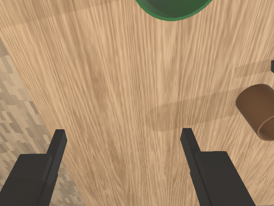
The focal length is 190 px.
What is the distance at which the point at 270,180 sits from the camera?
0.585 meters

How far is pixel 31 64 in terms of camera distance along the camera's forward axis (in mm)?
316

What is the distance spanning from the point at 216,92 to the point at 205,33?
12.1 centimetres

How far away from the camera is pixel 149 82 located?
0.351 metres

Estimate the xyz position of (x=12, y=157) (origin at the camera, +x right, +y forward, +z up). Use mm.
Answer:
(-937, 1402, -404)

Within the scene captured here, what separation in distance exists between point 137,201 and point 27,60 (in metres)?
0.533

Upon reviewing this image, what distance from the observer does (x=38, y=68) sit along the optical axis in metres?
0.320

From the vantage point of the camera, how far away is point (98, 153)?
1.532 feet

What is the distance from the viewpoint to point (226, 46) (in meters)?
0.319

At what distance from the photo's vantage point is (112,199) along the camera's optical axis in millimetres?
612

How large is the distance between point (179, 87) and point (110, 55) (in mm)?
140

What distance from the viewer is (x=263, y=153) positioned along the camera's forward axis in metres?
0.502

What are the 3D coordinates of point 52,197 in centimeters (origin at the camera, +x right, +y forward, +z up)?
(-80.3, 179.9, -89.8)

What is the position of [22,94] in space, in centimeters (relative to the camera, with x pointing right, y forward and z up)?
(-65.8, 107.0, 4.8)

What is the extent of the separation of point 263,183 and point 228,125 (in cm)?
30.3

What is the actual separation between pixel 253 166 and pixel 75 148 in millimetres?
470

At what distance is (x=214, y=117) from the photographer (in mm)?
414
